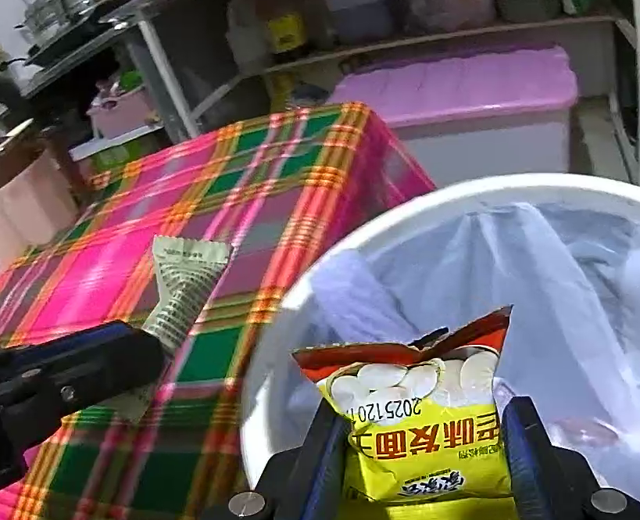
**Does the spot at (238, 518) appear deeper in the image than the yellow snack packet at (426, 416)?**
No

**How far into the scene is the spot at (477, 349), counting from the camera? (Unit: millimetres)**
102

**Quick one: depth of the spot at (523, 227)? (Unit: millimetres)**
263

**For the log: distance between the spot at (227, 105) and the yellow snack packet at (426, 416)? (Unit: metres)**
1.284

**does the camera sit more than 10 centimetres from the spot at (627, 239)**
Yes

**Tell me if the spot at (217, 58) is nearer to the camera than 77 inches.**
Yes

